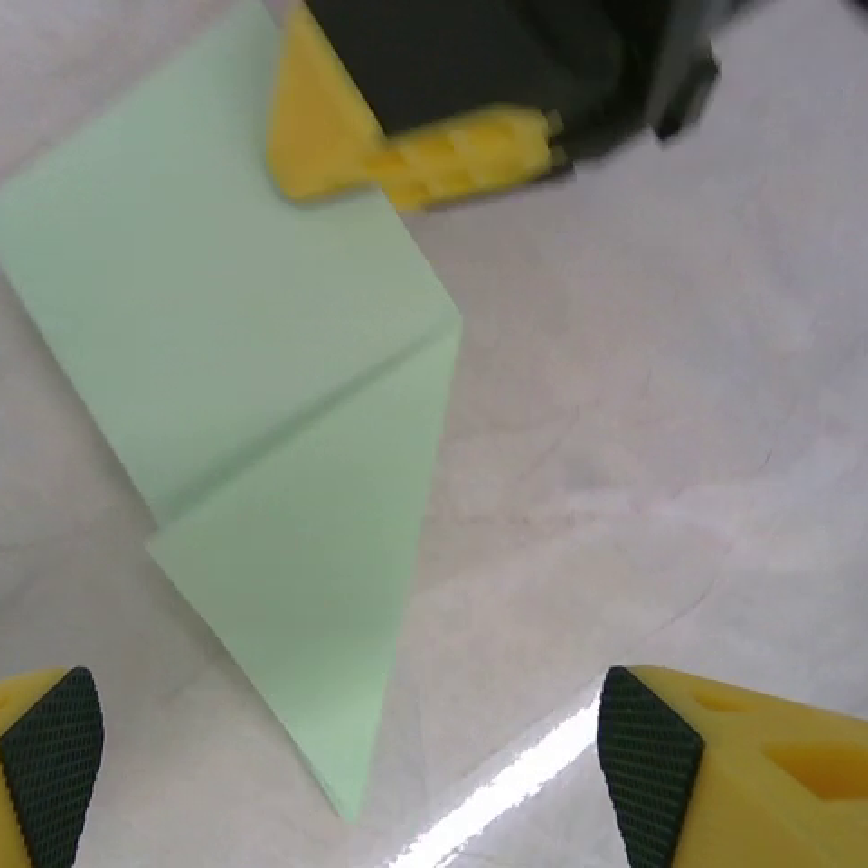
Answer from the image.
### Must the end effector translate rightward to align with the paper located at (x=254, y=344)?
nope

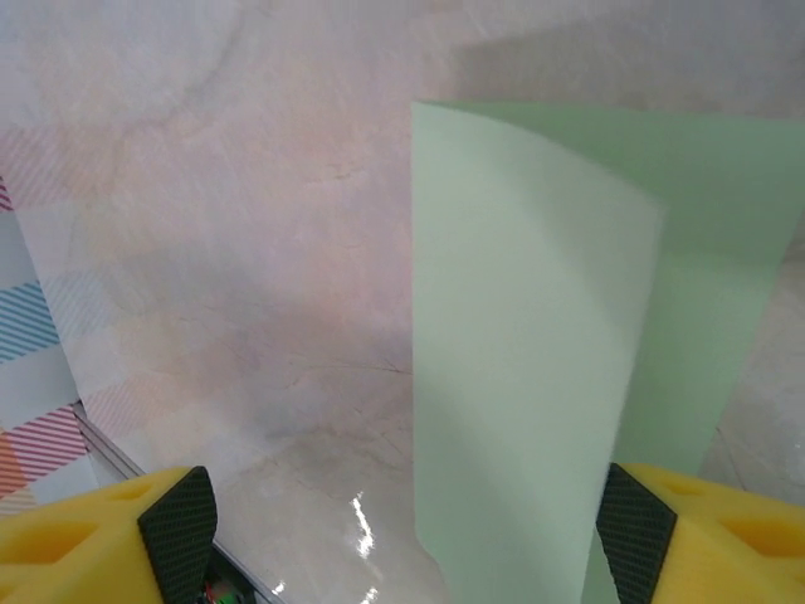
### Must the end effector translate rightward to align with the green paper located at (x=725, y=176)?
yep

